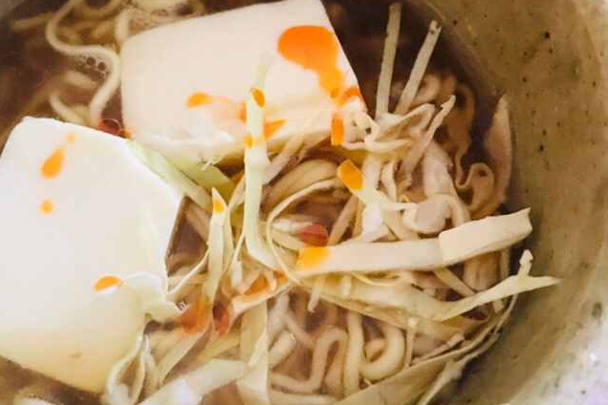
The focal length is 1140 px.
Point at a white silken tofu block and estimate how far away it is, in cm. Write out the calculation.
Pixel: (63, 252)
Opposite edges: (32, 369), (94, 130)
Size in pixels = sqrt((94 - 32)^2 + (369 - 130)^2) = 247 px
Physical size: about 4.3 cm
Depth = focal length * physical size / size in pixels = 1140 * 4.3 / 247 = 19.8 cm
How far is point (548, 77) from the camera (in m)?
0.192
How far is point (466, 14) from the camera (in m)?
0.213
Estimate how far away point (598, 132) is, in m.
0.176
